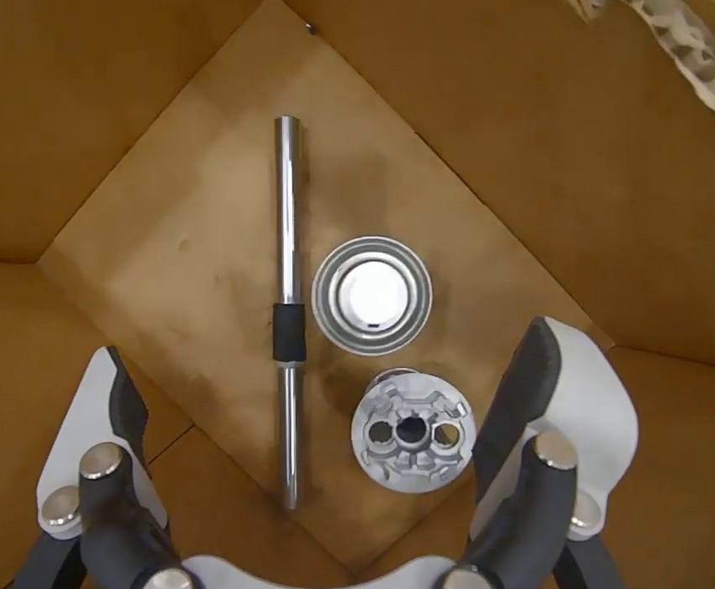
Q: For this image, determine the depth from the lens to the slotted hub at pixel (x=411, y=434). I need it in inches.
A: Depth: 8.3 inches.
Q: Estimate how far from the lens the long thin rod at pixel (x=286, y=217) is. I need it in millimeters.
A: 229 millimeters from the camera.
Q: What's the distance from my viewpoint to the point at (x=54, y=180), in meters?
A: 0.208 meters or so.
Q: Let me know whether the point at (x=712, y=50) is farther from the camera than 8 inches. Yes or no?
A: No
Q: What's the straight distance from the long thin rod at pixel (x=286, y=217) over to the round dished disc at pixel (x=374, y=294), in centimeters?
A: Around 6.6 centimeters, point to point.
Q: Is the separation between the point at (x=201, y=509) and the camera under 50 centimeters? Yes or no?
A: Yes
